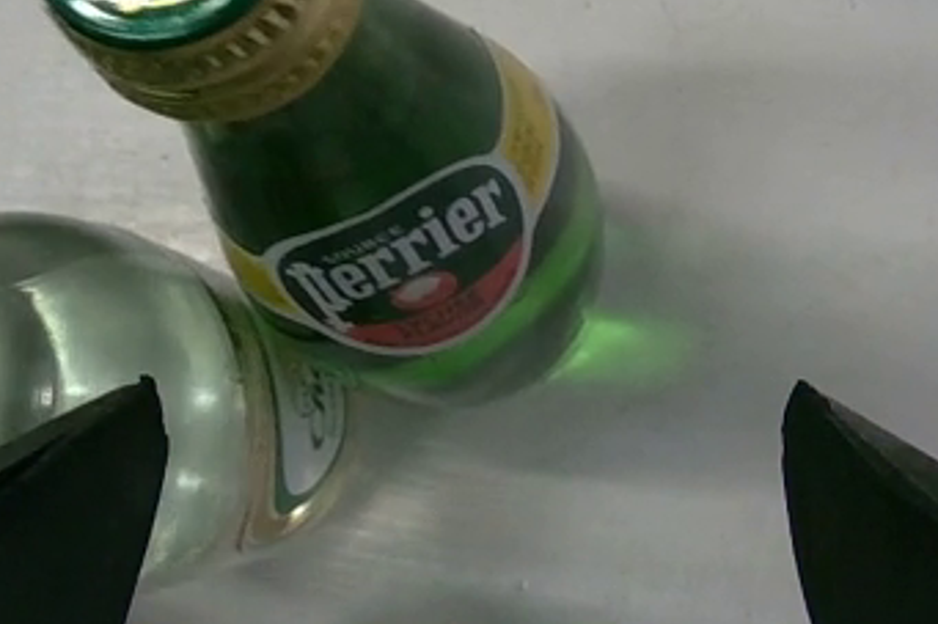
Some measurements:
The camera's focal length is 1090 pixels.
the green Perrier bottle @ x=402, y=196 distance from viewpoint:
136 millimeters
the green Perrier bottle @ x=402, y=196 L-R distance from jaws:
8 millimeters to the left
